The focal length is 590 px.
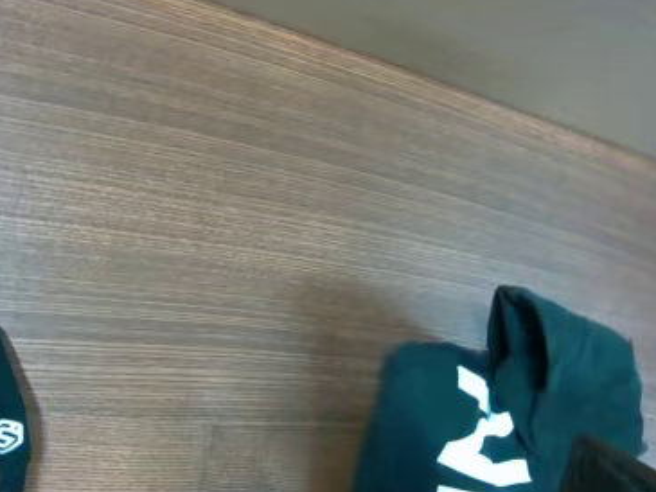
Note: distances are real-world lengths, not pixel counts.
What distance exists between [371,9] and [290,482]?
0.320m

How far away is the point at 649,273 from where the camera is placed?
56.0cm

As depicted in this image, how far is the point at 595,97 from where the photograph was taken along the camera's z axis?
1.658 feet

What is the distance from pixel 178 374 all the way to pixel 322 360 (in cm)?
9.7

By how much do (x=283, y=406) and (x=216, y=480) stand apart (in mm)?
60

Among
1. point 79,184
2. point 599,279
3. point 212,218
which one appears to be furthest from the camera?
point 599,279

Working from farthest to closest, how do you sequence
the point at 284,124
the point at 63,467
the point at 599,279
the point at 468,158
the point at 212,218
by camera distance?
the point at 599,279
the point at 468,158
the point at 284,124
the point at 212,218
the point at 63,467

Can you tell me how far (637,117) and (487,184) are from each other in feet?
0.517

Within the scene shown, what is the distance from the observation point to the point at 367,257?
0.421 meters

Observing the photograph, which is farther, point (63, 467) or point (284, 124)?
point (284, 124)

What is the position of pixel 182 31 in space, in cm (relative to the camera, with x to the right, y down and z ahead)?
(-10.0, -14.6, 39.3)

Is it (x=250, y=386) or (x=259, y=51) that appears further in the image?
(x=259, y=51)

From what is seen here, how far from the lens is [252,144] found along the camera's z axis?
398mm

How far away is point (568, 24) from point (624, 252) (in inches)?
9.21

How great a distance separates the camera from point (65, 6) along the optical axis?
35.9cm

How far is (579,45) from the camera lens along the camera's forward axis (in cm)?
43.5

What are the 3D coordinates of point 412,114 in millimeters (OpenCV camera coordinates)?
(66, -104, 470)

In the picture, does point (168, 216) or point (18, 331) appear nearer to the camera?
point (18, 331)

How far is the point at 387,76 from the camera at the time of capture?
1.531 ft

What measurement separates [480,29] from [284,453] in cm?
32.1

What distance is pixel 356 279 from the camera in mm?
413

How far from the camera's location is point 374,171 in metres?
0.441

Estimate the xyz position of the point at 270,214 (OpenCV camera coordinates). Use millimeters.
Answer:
(-40, -21, 393)
